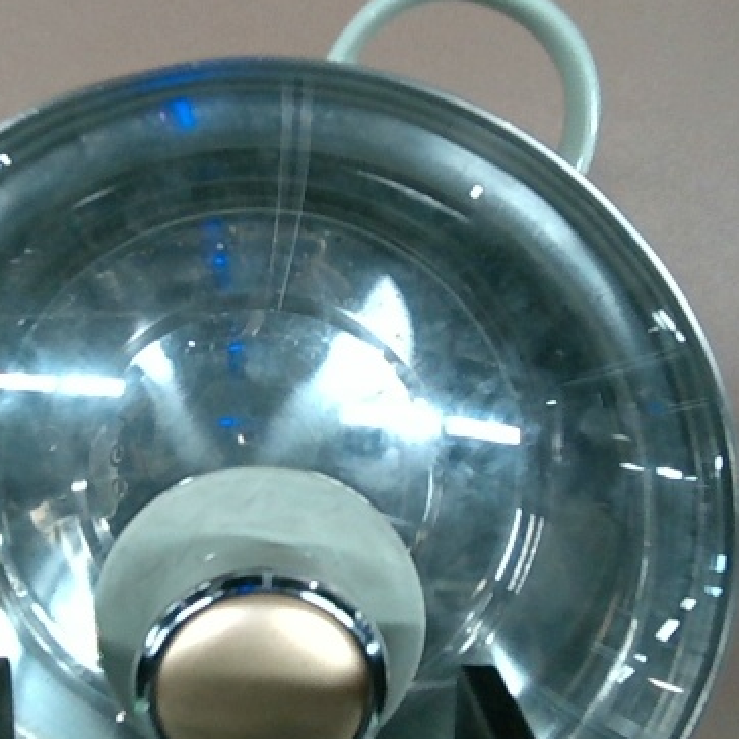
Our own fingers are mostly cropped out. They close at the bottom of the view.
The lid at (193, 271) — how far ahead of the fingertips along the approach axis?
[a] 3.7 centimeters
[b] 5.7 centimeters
b
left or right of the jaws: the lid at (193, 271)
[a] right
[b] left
b
